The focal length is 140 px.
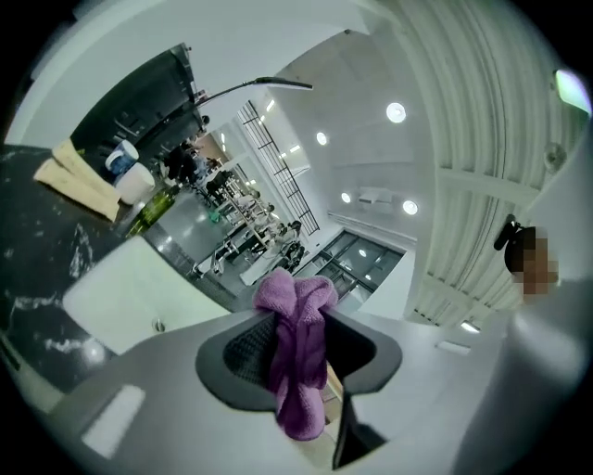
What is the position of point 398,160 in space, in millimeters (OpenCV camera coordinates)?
(3321, -2493, 3563)

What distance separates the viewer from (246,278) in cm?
241.8

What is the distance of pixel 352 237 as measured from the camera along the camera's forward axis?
649.5cm

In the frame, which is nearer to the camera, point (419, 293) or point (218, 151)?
point (419, 293)

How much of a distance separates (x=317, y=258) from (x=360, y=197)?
131.49 inches

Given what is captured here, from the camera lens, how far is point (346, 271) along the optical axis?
17.610ft

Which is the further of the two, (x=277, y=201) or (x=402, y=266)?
(x=277, y=201)

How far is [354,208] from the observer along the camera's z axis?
6.314m

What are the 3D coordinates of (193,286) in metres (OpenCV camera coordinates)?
(-0.327, 0.156, 0.379)

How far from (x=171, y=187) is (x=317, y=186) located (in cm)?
693.9

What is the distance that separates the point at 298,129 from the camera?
5.150 metres

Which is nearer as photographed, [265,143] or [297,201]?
[265,143]

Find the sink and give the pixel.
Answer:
(129, 291)

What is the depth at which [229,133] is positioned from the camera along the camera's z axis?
13.989ft

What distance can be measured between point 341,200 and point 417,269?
211.86 inches

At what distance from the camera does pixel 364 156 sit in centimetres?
440.9

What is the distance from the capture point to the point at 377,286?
4.348 meters

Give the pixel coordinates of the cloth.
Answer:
[297,371]

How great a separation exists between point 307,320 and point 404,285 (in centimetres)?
501.2
